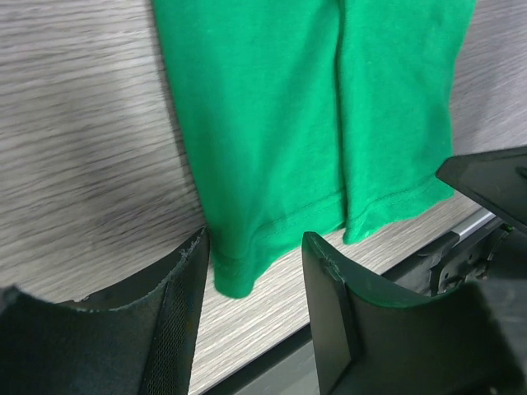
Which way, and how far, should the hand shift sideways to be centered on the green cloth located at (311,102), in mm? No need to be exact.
Roughly 26 millimetres to the right.
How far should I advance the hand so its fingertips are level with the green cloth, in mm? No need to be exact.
52 millimetres forward.
